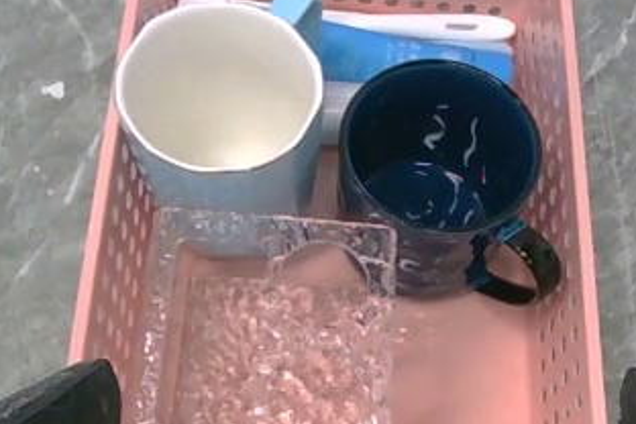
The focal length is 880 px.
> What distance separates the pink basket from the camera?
440 millimeters
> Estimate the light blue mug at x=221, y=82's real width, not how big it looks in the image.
83 millimeters
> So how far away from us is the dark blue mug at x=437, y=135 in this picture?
433 millimeters
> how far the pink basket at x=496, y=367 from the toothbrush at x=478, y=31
190 millimeters
